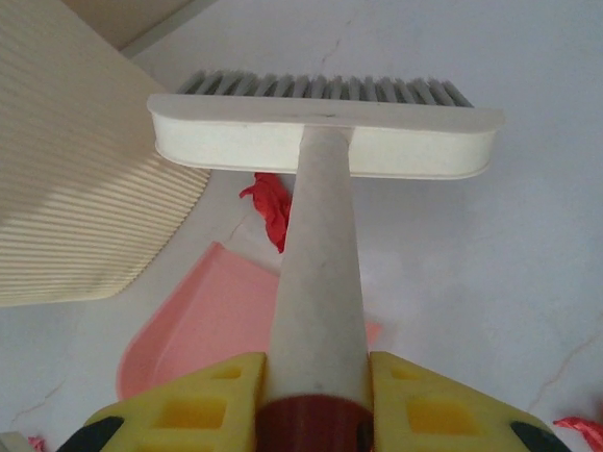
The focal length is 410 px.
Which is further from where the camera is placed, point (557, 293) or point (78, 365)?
point (78, 365)

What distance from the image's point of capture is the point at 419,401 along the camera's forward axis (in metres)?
0.07

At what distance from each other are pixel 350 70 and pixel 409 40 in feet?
0.17

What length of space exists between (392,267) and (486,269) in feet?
0.21

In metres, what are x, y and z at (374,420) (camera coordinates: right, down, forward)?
(0.013, 0.034, 0.070)

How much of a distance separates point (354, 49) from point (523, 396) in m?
0.28

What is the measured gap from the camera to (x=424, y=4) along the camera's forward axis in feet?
1.05

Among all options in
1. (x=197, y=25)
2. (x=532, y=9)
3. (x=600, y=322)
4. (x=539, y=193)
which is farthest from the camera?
(x=197, y=25)

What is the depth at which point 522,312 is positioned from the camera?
25.9 cm

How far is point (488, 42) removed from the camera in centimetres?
29.8

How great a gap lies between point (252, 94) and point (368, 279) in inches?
6.38

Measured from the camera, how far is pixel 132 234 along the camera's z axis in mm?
317

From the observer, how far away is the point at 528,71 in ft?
0.93

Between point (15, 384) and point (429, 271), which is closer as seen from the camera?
point (429, 271)

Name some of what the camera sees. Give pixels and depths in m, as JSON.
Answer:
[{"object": "brush", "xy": [322, 144], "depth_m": 0.152}, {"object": "red scrap", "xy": [270, 206], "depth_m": 0.315}]

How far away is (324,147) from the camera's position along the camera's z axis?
0.490 ft

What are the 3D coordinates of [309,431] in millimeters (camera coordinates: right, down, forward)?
(1, 36, 71)

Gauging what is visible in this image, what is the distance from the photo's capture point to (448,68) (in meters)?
0.30
